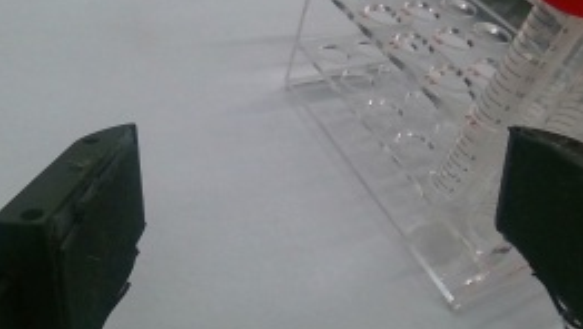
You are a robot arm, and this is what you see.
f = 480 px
[request] Pixel (x=112, y=281): less than 200 mm from camera?
[reply] yes
[request] camera-to-pixel (x=47, y=25) minus camera-to-pixel (x=446, y=216)? Answer in millimetres.
[reply] 84 mm
[request] Guess how far pixel (x=63, y=47) is from the lens. Answer in millimetres.
[reply] 267 mm
[request] Pixel (x=12, y=285) and pixel (x=221, y=114): which is further from the camera?
[reply] pixel (x=221, y=114)
[request] From where this photo was taken, how far away is pixel (x=461, y=85)? Answer in millimetres.
[reply] 191 mm
